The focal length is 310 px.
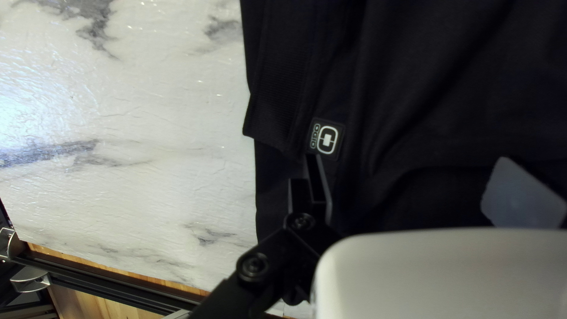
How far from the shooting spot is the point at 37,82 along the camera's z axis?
0.788ft

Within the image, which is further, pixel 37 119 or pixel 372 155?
pixel 37 119

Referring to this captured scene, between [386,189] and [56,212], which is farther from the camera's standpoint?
[56,212]

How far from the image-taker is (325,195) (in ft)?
0.395

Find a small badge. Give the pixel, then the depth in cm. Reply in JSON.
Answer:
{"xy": [326, 140], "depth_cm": 18.5}

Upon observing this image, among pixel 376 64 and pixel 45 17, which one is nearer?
pixel 376 64

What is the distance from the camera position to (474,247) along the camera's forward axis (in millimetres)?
75

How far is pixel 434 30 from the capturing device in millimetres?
150

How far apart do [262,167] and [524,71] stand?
15.1cm

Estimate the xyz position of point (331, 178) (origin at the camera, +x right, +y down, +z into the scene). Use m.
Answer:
(0.035, 0.010, 0.189)

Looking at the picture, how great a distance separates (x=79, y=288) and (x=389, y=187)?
0.348 meters

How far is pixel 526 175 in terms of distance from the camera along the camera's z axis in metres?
0.123

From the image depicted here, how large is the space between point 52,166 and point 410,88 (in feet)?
0.979

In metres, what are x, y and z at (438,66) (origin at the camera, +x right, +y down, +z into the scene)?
(0.081, -0.047, 0.153)

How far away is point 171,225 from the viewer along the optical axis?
27.8cm

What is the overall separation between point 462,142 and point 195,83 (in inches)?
6.47

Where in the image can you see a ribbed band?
(282,88)

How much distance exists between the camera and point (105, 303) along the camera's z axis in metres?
0.380

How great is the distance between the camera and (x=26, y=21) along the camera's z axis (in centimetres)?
21.7
